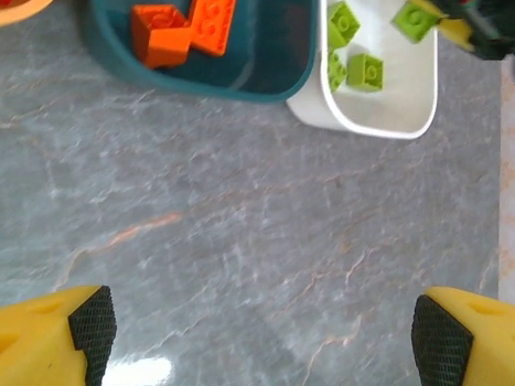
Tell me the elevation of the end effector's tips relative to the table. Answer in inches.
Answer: 8.6 inches
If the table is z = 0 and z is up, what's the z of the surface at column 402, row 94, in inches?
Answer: 1.4 inches
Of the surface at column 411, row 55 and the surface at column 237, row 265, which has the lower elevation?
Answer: the surface at column 237, row 265
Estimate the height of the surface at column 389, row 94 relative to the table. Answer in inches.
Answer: 0.8 inches
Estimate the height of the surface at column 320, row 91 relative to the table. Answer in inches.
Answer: 2.4 inches
